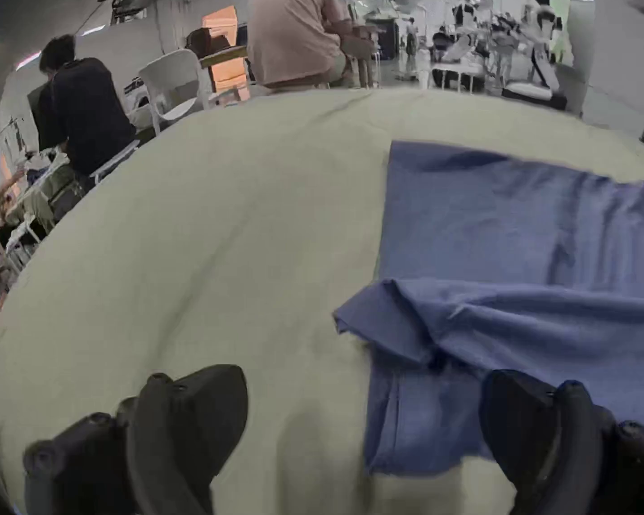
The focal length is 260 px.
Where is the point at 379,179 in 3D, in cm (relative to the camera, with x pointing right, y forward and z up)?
(5.8, 25.1, 8.0)

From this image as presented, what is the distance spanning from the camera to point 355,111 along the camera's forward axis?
449 mm

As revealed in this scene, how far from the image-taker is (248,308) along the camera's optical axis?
0.17m

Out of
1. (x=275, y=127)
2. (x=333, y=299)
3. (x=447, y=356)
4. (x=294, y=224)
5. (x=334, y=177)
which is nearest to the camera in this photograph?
(x=447, y=356)

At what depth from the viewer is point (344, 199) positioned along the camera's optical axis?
0.23 meters

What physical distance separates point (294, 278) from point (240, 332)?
51 millimetres

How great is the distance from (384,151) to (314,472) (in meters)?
0.32

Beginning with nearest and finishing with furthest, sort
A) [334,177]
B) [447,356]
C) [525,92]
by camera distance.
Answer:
[447,356], [334,177], [525,92]

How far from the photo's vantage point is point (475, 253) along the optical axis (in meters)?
0.16

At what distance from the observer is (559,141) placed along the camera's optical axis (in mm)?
299

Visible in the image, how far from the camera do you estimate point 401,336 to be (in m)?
0.12

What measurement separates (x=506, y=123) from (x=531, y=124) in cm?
7.5

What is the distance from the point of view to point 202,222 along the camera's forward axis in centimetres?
24.9

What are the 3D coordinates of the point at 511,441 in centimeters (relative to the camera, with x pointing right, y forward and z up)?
(5.8, 5.3, -6.1)

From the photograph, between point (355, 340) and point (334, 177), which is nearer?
point (355, 340)

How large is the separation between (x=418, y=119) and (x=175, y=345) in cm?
46.1

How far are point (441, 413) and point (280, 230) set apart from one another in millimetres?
178

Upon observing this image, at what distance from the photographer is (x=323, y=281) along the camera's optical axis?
17.0 cm

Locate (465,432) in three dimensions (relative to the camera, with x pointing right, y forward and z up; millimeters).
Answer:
(63, 88, -84)

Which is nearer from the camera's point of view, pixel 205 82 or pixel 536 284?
pixel 536 284

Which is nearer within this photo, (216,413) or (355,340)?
(216,413)

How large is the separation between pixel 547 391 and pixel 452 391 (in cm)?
5.8

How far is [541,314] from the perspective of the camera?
10.8 cm
